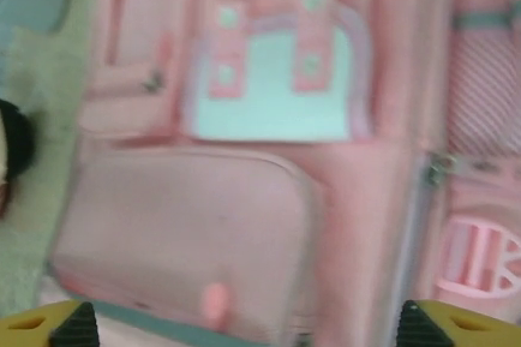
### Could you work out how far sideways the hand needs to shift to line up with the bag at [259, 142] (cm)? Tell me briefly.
It comes to 0.5 cm to the right.

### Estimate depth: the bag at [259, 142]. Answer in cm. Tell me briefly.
Maybe 25.1 cm.

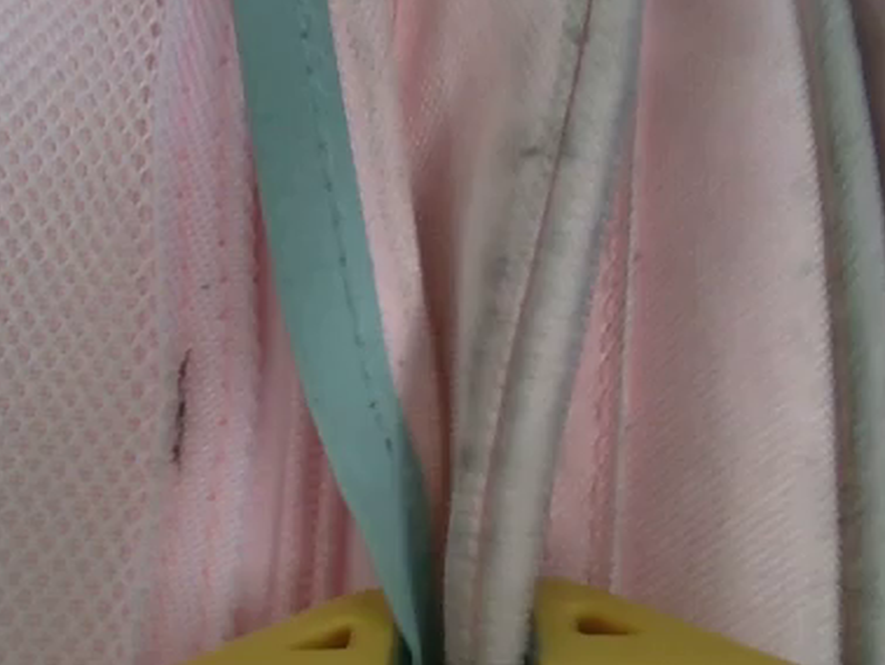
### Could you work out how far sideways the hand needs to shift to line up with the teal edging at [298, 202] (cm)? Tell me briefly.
It comes to 1.5 cm to the left.

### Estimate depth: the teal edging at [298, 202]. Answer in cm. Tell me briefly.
Maybe 8.6 cm.

